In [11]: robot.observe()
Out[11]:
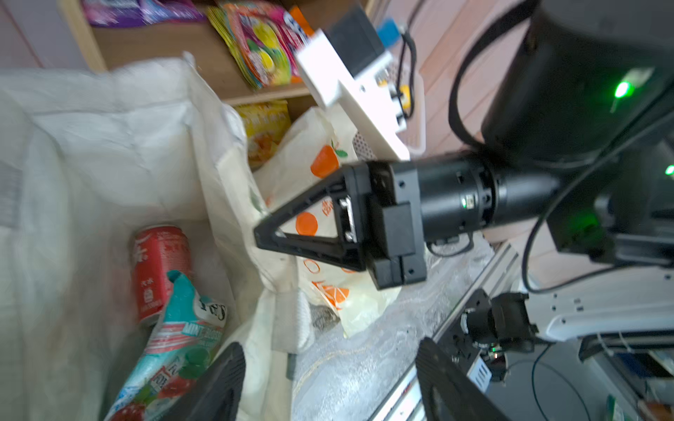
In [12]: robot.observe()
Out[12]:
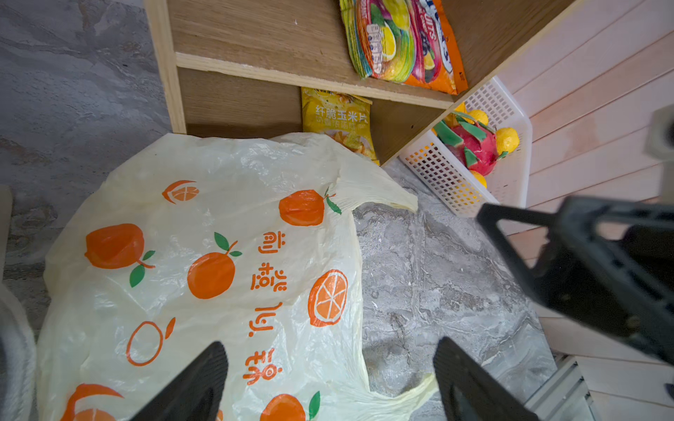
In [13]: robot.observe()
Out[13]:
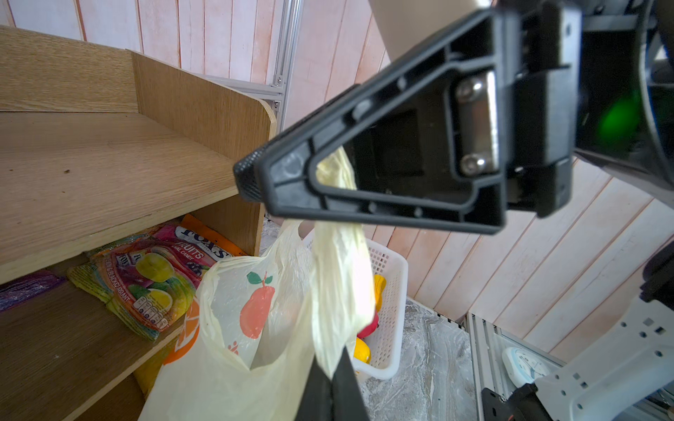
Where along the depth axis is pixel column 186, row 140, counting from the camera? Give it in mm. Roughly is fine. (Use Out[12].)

228 millimeters

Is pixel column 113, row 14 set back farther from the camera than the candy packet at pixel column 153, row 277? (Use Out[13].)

yes

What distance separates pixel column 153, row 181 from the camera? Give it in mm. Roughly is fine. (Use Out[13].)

228 millimeters

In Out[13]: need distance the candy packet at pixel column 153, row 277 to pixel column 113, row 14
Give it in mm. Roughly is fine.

379 millimeters

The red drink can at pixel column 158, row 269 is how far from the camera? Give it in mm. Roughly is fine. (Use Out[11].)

289 millimeters

